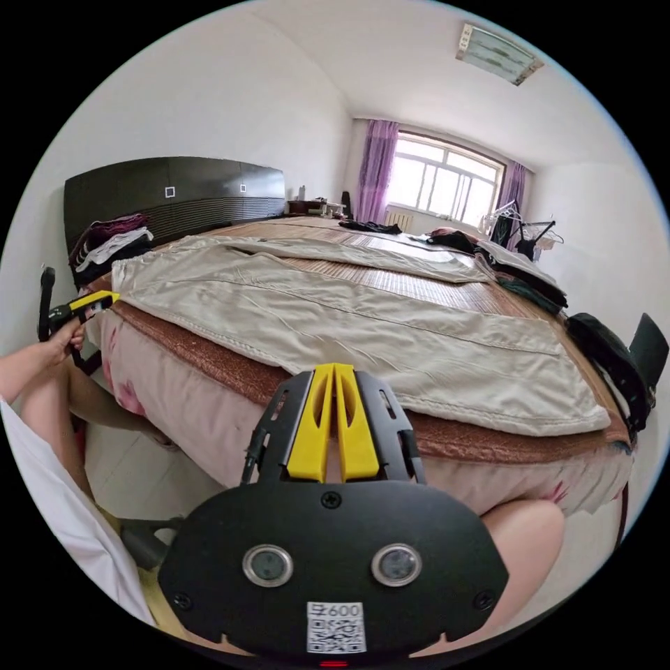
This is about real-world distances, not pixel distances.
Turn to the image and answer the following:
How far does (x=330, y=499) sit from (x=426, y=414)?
0.132 m

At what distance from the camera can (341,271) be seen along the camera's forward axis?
0.423 m

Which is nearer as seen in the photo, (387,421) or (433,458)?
(387,421)

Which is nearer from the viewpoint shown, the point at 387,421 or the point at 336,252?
the point at 387,421

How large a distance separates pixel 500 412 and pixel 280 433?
0.639 ft

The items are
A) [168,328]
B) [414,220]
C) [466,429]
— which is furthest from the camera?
[414,220]

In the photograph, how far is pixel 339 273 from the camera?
0.410 metres

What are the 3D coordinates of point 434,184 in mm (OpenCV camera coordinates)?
(2008, -3156, 2838)

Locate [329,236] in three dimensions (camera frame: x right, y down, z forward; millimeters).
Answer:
(-20, -457, 774)

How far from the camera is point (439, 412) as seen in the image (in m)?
0.143

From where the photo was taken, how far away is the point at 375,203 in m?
3.231

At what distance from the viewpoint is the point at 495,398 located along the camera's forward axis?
15.8 centimetres

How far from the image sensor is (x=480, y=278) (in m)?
0.525

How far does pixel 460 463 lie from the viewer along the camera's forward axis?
0.116m

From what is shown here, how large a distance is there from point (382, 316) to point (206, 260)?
44.8cm

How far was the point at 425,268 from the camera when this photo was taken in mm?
509

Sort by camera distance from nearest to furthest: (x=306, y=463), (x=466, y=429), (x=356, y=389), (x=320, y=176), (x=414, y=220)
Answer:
(x=306, y=463)
(x=356, y=389)
(x=466, y=429)
(x=320, y=176)
(x=414, y=220)

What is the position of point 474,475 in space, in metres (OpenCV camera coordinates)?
(0.109, 0.102, 0.107)

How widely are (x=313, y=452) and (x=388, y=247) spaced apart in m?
0.821

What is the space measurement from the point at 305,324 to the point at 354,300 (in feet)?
0.362

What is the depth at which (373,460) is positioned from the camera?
61 mm

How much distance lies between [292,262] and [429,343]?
0.362 meters
